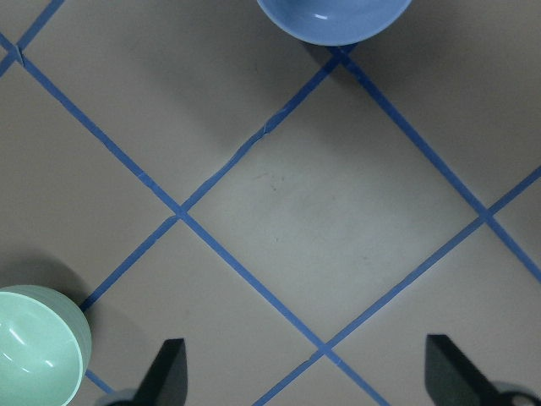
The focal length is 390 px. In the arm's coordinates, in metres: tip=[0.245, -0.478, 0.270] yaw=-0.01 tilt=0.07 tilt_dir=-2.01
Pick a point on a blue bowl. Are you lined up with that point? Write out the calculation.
Blue bowl: at (316, 21)
Spot straight below the gripper: (293, 211)
Gap right in the image ≈ 0.023 m
Gap up in the image ≈ 0.190 m
Image right, in the arm's axes = (cos(yaw), sin(yaw)) = (cos(-0.01), sin(-0.01)) = (1.000, -0.010)
Image up, in the arm's axes = (-sin(yaw), cos(yaw)) = (0.010, 1.000)
Move = gap right × image right + gap up × image up = 0.023 × (1.000, -0.010) + 0.190 × (0.010, 1.000) = (0.025, 0.190) m
Target = tip + move = (0.245, -0.478) + (0.025, 0.190) = (0.270, -0.288) m
Distance to move = √(0.025² + 0.190²) = 0.192 m
Lined up (within 0.02 m)? 0.192 ≥ 0.02, so no
